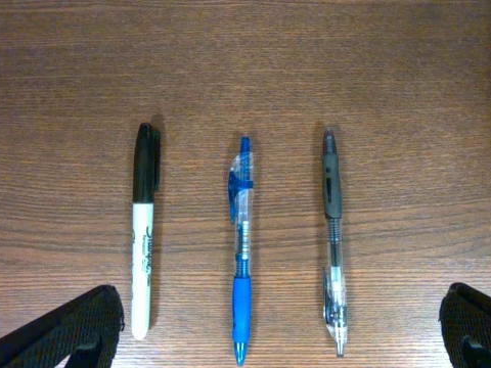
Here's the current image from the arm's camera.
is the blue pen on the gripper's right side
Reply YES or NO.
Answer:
NO
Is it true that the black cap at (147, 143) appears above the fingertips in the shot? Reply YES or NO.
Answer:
YES
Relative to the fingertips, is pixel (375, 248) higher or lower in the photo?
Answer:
higher
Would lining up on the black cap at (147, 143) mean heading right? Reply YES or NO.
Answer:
NO
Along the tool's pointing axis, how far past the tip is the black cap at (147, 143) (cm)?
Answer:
12.7
